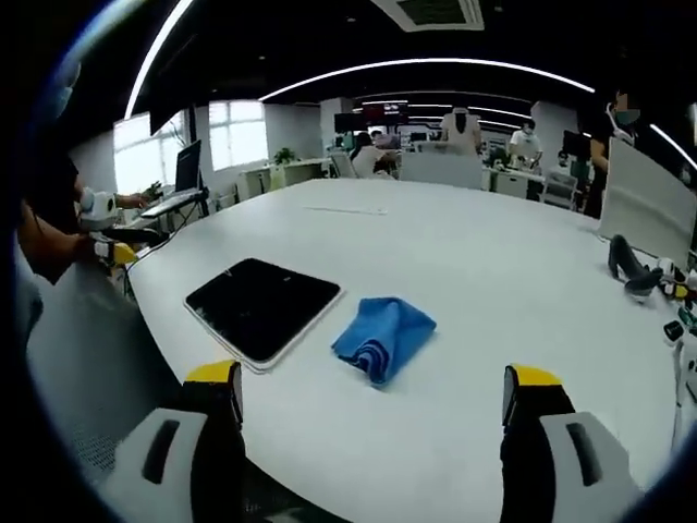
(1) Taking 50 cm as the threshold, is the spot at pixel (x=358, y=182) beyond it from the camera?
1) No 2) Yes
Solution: 2
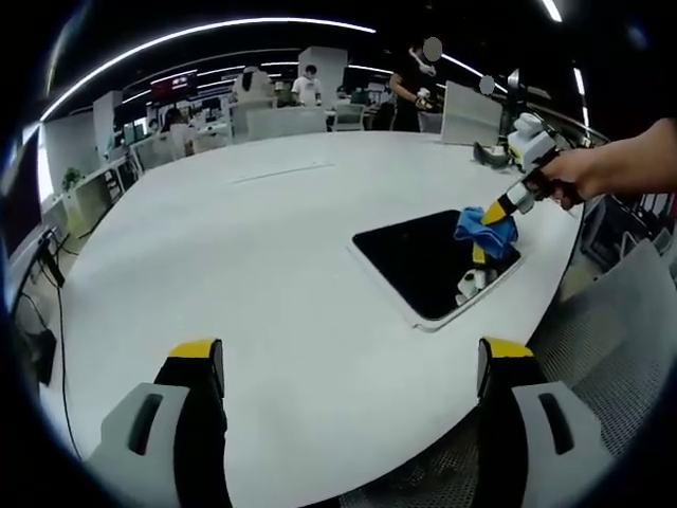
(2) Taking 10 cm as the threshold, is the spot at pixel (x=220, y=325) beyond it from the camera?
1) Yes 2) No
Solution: 1
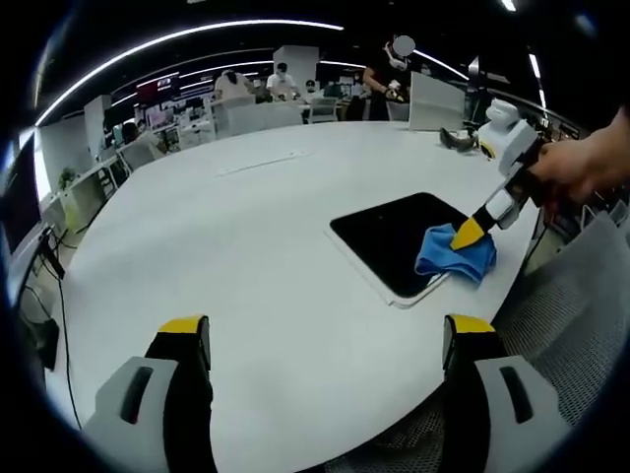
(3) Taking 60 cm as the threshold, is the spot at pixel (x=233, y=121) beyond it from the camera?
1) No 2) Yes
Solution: 2
